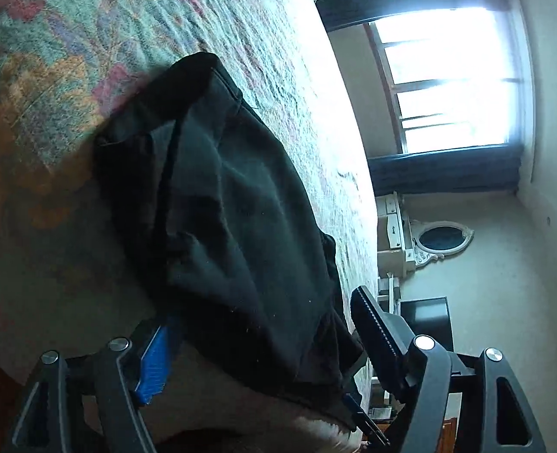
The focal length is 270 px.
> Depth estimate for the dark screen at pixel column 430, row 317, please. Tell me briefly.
The camera is separated from the dark screen at pixel column 430, row 317 by 197.2 centimeters.
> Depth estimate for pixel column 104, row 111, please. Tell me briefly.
The camera is separated from pixel column 104, row 111 by 9.9 centimeters.
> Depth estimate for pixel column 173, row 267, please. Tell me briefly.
The camera is separated from pixel column 173, row 267 by 11.5 centimeters.
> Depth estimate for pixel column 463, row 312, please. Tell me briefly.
The camera is separated from pixel column 463, row 312 by 203.6 centimeters.
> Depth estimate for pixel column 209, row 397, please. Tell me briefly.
The camera is separated from pixel column 209, row 397 by 15.4 centimeters.
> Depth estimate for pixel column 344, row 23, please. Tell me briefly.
The camera is separated from pixel column 344, row 23 by 212.0 centimeters.
